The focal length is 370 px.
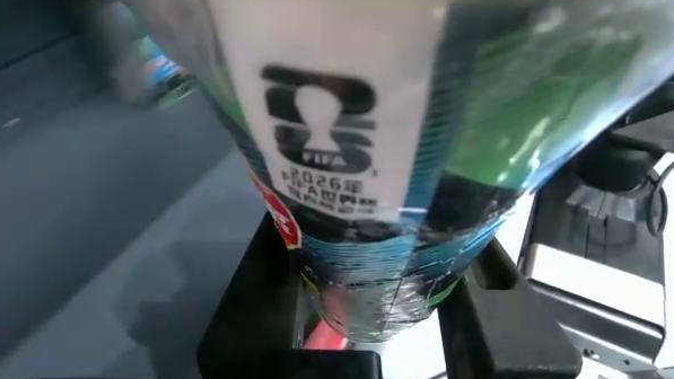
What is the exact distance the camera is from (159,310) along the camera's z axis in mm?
241

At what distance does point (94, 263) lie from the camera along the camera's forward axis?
25.2 centimetres

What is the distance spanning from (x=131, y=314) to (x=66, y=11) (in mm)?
248

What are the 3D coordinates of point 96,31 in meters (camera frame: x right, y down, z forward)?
(-0.210, -0.138, 0.322)

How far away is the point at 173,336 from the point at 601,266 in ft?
1.482

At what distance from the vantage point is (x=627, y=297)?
0.404 m

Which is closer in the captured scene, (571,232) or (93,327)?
(93,327)

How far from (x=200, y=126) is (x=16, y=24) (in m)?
0.147

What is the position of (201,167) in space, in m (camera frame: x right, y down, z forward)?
(-0.116, -0.019, 0.318)

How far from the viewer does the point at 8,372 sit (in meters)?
0.210

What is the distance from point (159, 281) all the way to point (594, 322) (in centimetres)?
43.2

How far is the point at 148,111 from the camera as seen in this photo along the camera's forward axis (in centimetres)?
34.9

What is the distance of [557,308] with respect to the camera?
0.398 meters

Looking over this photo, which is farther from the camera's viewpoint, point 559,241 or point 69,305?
point 559,241

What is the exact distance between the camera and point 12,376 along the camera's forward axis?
20.9cm

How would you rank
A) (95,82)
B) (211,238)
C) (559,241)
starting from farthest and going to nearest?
(559,241) > (95,82) > (211,238)

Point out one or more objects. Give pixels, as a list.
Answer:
- can (359, 157)

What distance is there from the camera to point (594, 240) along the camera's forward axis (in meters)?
0.444
